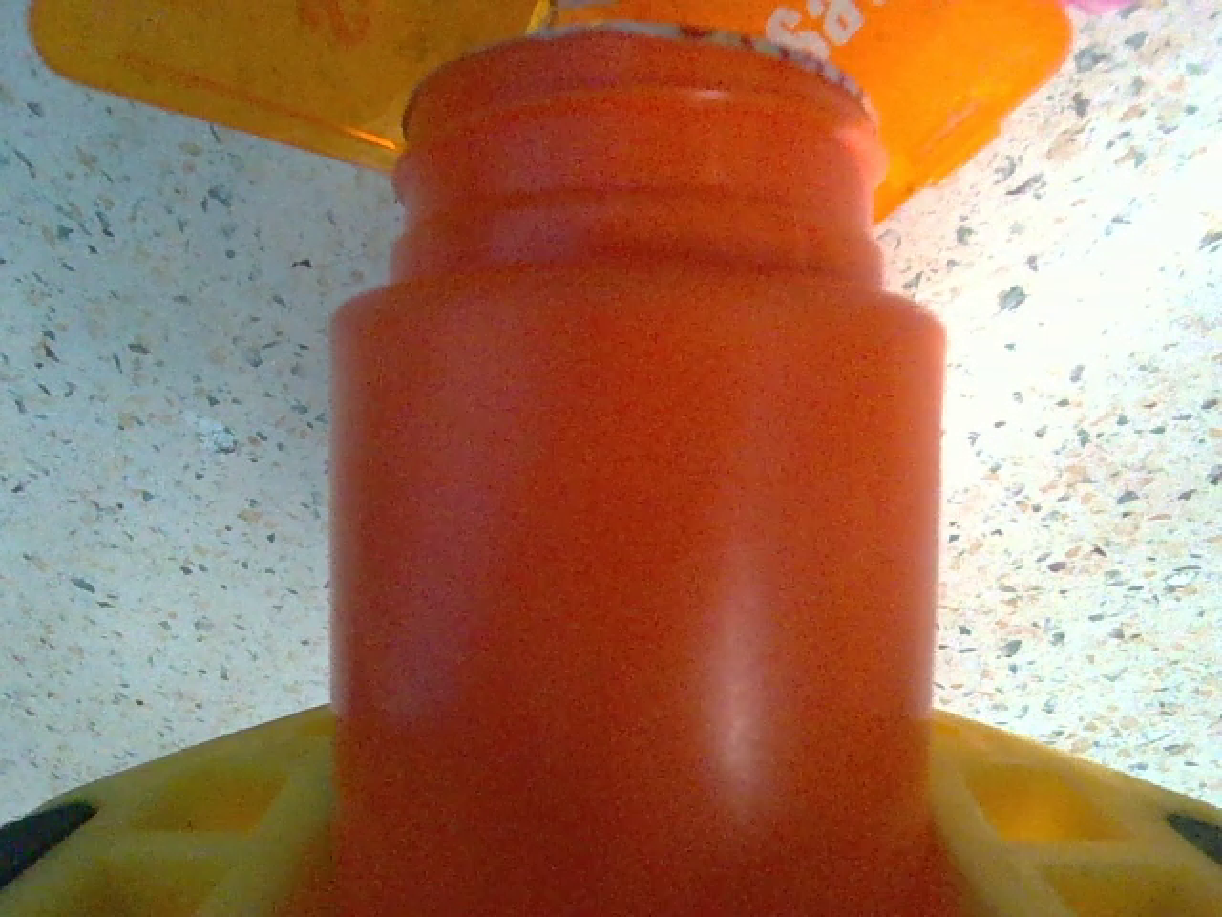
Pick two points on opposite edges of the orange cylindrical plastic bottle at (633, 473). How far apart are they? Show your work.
Actual size: about 4.9 cm
Opposite edges: (334, 477), (936, 470)
Size in pixels = sqrt((936 - 334)^2 + (477 - 470)^2) = 602 px
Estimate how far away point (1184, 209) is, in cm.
9.6
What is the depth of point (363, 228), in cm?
11.4
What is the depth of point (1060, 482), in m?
0.119
